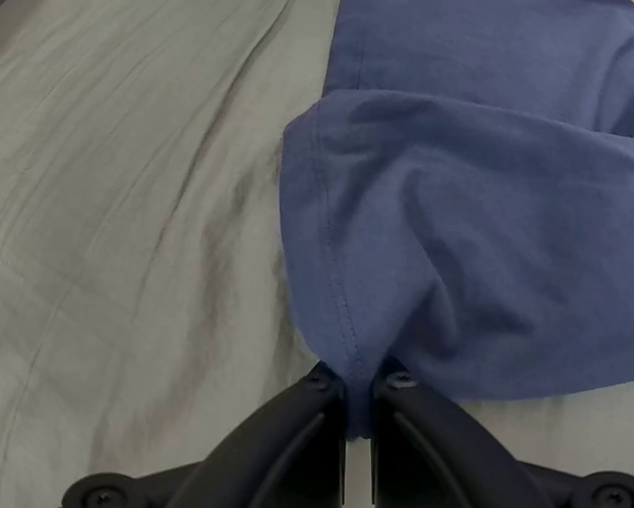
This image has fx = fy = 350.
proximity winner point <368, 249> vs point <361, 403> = Point <361, 403>.
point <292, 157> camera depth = 14.2cm.
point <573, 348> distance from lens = 11.4cm.
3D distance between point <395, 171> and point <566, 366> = 10.7cm.
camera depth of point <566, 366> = 11.3cm.
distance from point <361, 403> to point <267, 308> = 5.0cm.
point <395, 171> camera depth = 13.5cm.
